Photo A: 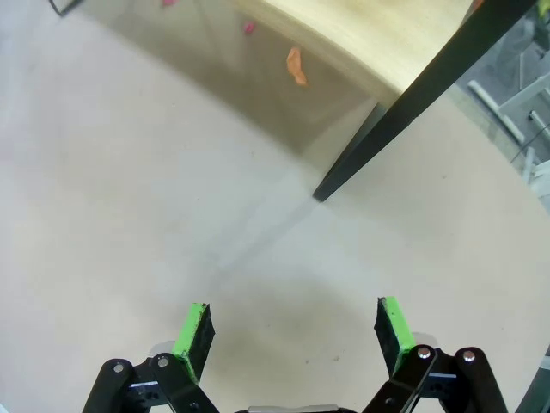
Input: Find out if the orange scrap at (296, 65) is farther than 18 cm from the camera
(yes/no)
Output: Yes
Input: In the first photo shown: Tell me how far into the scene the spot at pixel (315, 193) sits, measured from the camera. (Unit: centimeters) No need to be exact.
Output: 26
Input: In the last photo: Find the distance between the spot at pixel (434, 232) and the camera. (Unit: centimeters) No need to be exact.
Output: 26
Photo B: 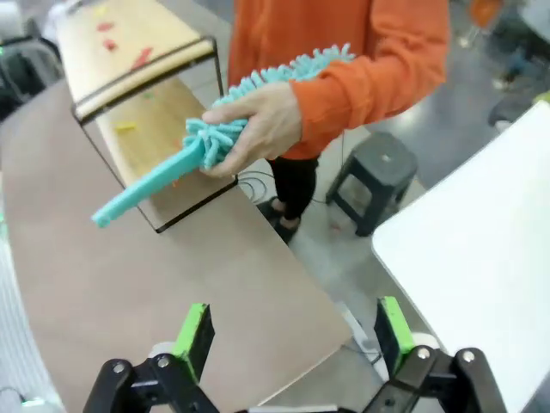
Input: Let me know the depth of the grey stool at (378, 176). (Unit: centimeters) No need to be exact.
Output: 120
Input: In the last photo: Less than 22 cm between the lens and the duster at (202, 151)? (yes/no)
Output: No
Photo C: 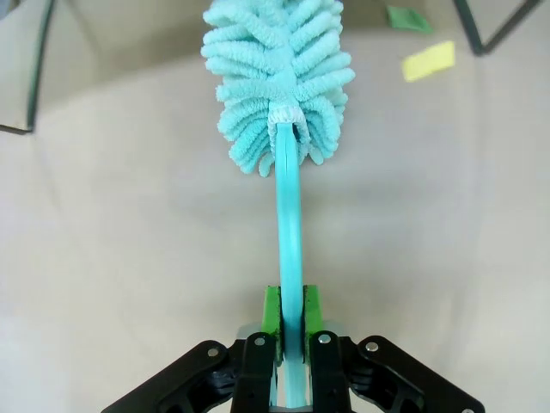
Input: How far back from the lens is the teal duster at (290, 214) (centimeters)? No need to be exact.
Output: 12
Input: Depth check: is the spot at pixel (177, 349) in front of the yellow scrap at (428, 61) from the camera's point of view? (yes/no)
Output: No
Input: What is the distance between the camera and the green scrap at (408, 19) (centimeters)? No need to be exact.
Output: 17
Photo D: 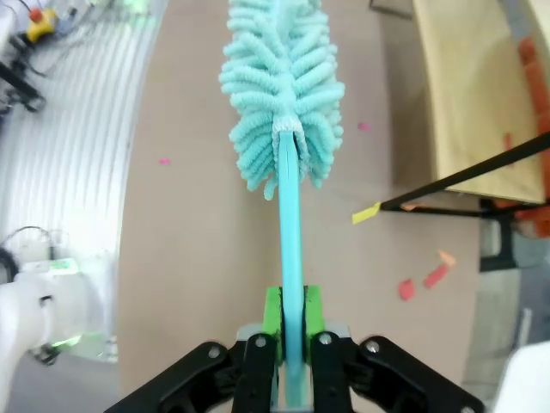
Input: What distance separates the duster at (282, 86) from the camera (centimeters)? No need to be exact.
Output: 14
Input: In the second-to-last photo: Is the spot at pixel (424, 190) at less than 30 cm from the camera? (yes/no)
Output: Yes
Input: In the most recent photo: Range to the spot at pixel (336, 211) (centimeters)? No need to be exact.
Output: 44
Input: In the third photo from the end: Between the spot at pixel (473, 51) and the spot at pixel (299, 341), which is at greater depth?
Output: spot at pixel (473, 51)
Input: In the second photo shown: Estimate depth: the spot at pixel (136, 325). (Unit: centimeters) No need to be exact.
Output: 57
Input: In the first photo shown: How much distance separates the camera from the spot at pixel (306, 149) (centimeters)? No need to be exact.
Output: 27
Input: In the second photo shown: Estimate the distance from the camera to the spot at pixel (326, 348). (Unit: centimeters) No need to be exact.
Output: 52
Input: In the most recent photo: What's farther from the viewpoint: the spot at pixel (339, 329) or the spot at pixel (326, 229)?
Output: spot at pixel (326, 229)
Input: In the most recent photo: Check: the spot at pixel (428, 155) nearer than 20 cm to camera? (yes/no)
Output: No
